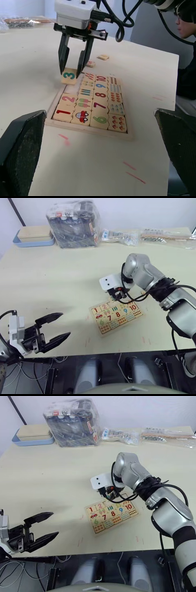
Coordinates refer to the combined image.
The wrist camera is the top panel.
For this image, determine the depth of the tile near (x=69, y=76). Use metres.

About 0.308 metres.

Depth estimate for the spot at (x=119, y=163), please. Use metres.

The depth is 0.194 metres.

What distance separates the spot at (x=107, y=114) from the camera (metres)?

0.264 metres or so.

camera to the spot at (x=5, y=26) distance pls
Use metres.

Looks like 0.553 metres.

Find the depth of the spot at (x=102, y=169). Use metres.

Depth: 0.182 metres.

which is deeper the spot at (x=27, y=68) or the spot at (x=79, y=99)

The spot at (x=27, y=68).

